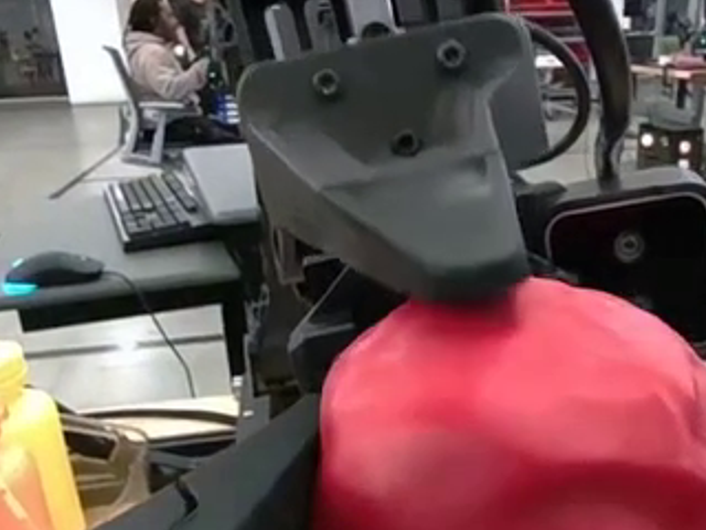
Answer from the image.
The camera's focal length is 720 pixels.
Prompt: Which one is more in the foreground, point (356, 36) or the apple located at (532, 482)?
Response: the apple located at (532, 482)

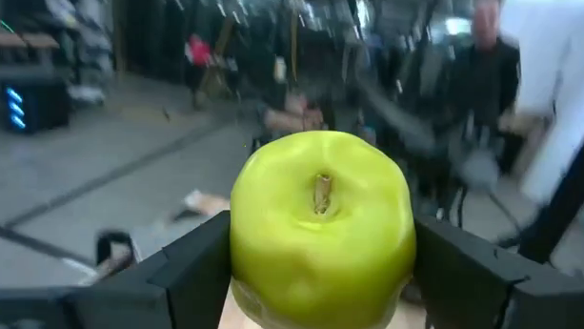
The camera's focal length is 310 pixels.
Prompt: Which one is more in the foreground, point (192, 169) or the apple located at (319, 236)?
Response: the apple located at (319, 236)

